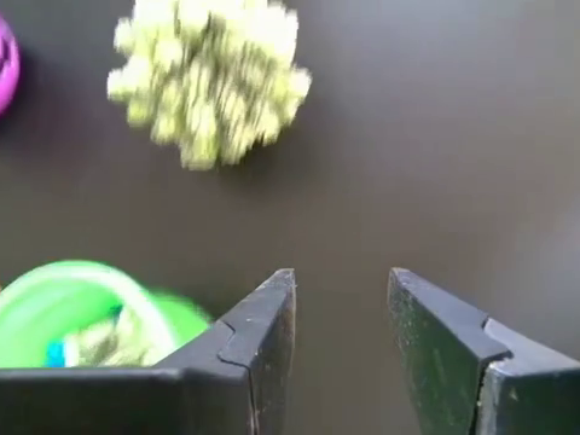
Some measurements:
What is the depth value of the point at <331, 277>? Use millimeters. A rough figure will do. Answer in a sentence. It's roughly 350 mm from the lens.
I want to know how far the point at <342, 338> is from the camera. Use millimeters. A rough figure will do. Tell me briefly. Roughly 339 mm.
how far between the point at <481, 212> and the point at <218, 28>
Use millimeters. A rough figure will do. Answer in a sentence. It comes to 250 mm.
In this image, which is closer: the point at <481, 212> or the point at <46, 132>? Answer in a sentence. The point at <481, 212> sits closer.
Which is farther from the spot the photo was taken from, the point at <105, 141> or the point at <481, 254>? Tell me briefly. The point at <105, 141>.
Find the depth of the point at <218, 28>. Use millimeters. A rough figure will do. Answer in a sentence. The point at <218, 28> sits about 267 mm away.
